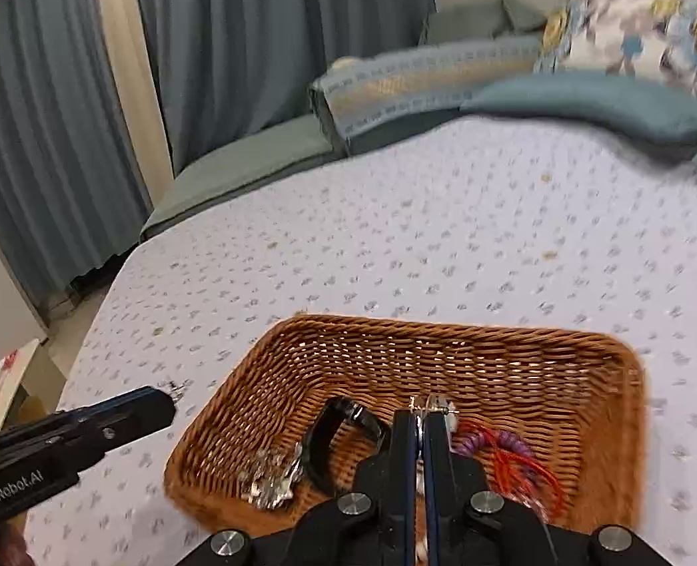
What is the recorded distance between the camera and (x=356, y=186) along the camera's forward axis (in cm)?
78.4

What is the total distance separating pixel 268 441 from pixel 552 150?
24.83 inches

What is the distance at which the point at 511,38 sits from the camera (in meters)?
1.071

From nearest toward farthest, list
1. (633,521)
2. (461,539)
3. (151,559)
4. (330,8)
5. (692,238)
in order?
(461,539)
(633,521)
(151,559)
(692,238)
(330,8)

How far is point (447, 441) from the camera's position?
0.099m

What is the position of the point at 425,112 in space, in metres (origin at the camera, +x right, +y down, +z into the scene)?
(0.190, -0.458, 1.015)

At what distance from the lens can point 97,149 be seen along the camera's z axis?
1793mm

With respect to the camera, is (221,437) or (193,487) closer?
(193,487)

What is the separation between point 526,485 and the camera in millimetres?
196

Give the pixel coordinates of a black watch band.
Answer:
[330,434]

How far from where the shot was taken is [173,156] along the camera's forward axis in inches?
74.75

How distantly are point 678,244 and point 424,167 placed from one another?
51.1cm

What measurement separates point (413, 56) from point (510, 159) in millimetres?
580

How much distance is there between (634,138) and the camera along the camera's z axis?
22.09 inches

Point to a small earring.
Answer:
[430, 405]

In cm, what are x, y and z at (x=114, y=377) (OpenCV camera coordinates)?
(-31.4, 11.5, 46.8)

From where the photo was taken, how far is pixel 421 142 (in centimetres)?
93.7

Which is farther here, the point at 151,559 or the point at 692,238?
the point at 692,238

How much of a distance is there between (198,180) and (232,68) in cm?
87.3
